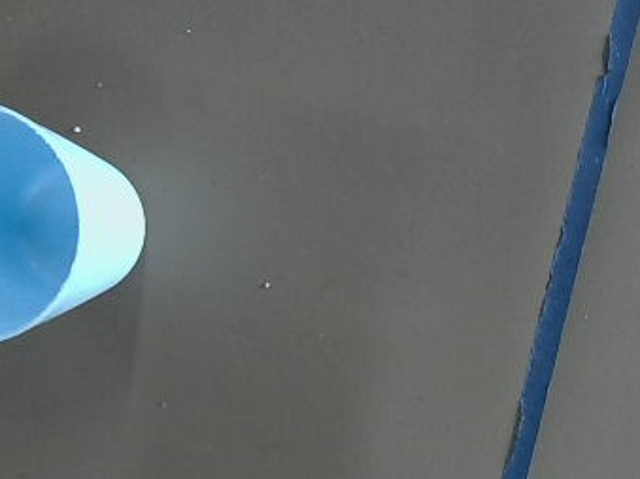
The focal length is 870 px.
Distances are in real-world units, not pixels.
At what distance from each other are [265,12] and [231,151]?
5.7cm

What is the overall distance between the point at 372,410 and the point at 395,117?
11.7cm

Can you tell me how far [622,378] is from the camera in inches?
13.13

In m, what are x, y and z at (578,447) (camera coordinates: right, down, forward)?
(0.103, 0.083, 0.337)

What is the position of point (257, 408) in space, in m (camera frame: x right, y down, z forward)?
(-0.025, 0.069, 0.357)

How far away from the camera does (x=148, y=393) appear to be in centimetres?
36.4

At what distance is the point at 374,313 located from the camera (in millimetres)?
349

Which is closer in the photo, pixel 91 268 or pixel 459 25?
pixel 91 268

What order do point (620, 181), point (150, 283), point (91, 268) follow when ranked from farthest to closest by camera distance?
point (150, 283) → point (620, 181) → point (91, 268)

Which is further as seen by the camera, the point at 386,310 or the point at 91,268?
the point at 386,310

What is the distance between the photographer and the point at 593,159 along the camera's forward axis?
33.4 centimetres

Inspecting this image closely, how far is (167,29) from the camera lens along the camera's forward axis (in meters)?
0.360

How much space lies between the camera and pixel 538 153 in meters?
0.337

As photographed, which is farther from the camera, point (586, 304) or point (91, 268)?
point (586, 304)

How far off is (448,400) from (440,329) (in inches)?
1.14

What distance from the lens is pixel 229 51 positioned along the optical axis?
35.6 centimetres

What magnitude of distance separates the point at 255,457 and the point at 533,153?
166mm

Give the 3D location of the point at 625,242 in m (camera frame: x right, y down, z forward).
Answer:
(0.120, 0.001, 0.332)

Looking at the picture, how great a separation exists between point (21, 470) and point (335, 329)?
0.144m

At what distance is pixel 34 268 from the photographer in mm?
367

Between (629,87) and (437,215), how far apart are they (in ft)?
0.295

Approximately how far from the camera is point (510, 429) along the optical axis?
1.118 feet

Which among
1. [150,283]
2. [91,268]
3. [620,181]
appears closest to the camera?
[91,268]
